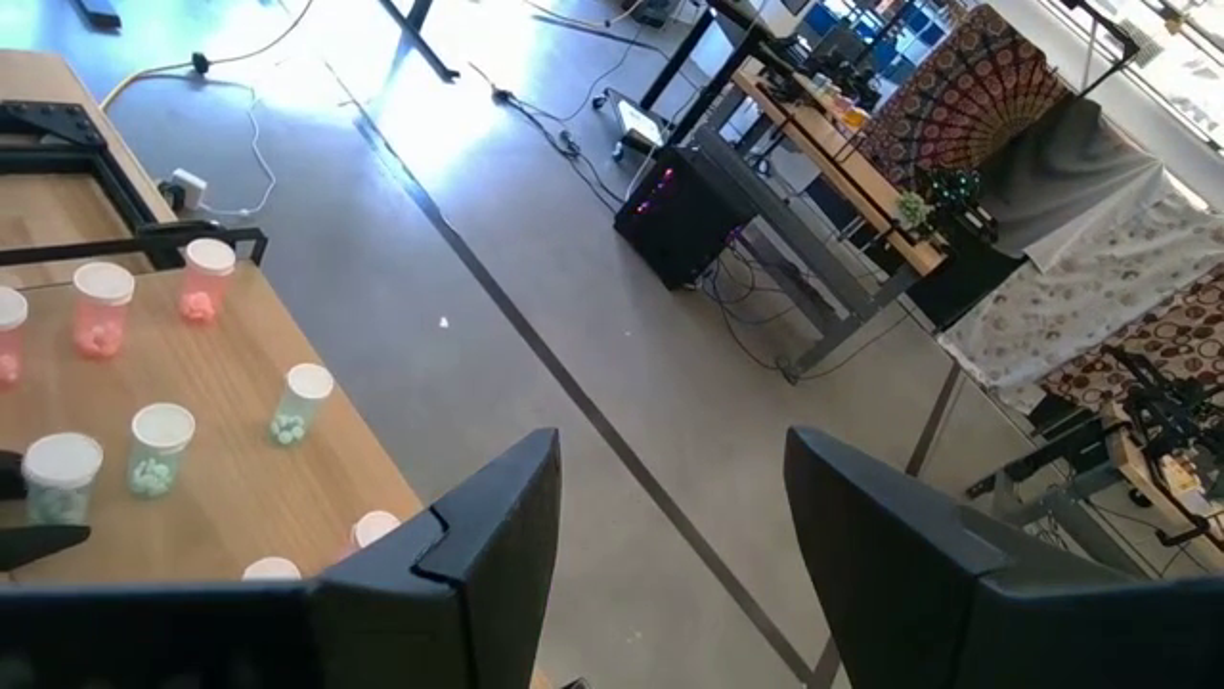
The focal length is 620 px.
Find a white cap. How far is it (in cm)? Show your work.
Location: (62, 462)
Endpoints: (62, 433), (62, 488)
Span in the image = 488 - 433 = 55 px
Physical span ≈ 2.6 cm
Distance from the camera = focal length × physical span / span in the image = 620 × 2.6 / 55 = 29.3 cm
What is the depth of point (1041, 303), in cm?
447.1
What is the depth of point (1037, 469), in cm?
326.4
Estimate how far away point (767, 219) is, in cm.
285.8
